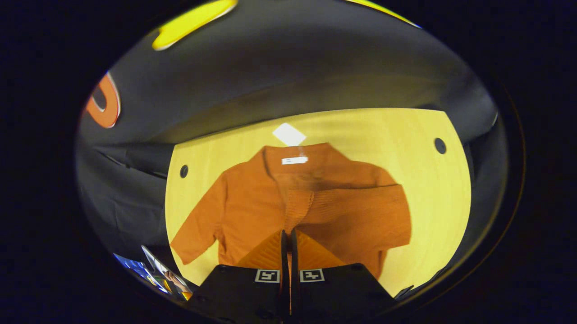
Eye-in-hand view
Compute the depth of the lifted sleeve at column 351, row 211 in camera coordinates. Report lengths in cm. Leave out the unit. 25.5
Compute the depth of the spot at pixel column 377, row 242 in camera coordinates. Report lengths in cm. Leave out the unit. 21.8
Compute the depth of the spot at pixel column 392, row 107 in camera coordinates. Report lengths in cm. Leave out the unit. 30.7
